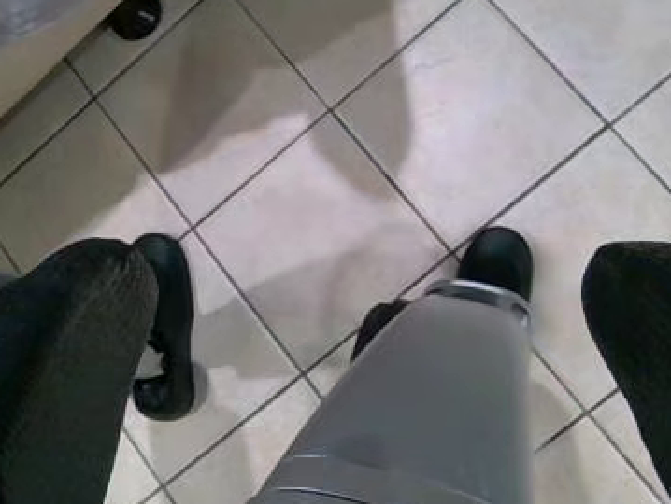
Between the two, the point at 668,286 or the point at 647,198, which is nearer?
the point at 668,286

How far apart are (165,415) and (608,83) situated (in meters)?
0.514

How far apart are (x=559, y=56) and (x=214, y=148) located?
0.338m

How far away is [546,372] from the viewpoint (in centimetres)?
67.2

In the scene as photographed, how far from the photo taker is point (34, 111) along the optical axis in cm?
77.1

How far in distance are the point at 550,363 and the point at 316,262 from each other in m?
0.230

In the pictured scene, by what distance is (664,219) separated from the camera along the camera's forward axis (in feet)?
2.163

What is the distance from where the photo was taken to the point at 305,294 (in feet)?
2.359

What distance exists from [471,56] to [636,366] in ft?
2.090

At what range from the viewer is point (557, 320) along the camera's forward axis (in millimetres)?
673

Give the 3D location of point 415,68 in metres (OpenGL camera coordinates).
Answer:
(0.075, 0.174, -0.703)

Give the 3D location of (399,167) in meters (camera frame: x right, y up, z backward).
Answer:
(0.059, 0.080, -0.706)

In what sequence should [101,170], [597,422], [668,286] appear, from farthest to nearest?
[101,170] → [597,422] → [668,286]

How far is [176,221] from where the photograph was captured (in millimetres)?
744

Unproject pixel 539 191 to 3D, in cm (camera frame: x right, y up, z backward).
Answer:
(18.4, 5.5, -68.0)

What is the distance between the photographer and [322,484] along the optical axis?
19.1 cm

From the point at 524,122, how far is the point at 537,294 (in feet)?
0.514

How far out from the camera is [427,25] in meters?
0.701

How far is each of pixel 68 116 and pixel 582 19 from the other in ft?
1.691

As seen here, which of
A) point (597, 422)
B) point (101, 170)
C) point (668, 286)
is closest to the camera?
point (668, 286)

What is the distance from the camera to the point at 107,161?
75.4cm

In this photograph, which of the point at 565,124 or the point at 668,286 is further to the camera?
the point at 565,124
